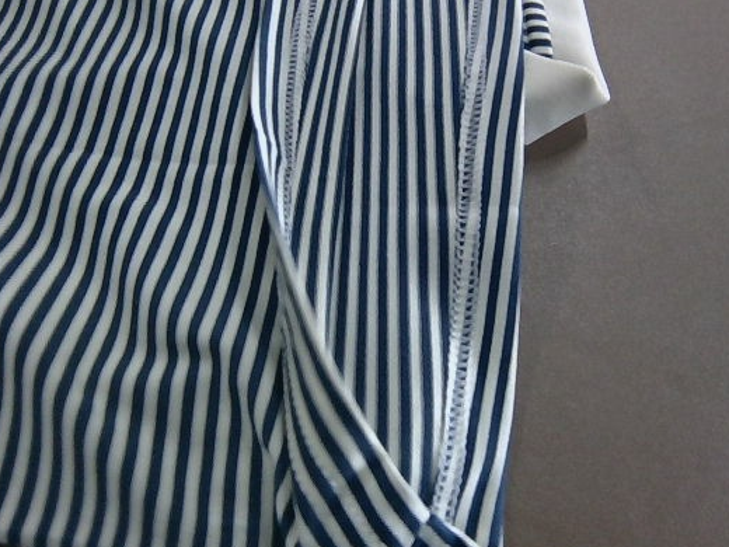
Find the depth of the point at <275, 532>. A rough figure will do. -> In camera coordinates, the point at <275, 532> has a depth of 16 cm.
What depth does the camera see the point at <704, 75> at? A rough figure will do. -> Looking through the camera, the point at <704, 75> is about 25 cm away.
The point at <271, 230> is how far from the camera? A rough figure will do. -> Measured from the camera, the point at <271, 230> is 20 cm away.
How much distance separates the camera from the point at <705, 463>? A rough figure will do. -> Measured from the camera, the point at <705, 463> is 18 cm away.
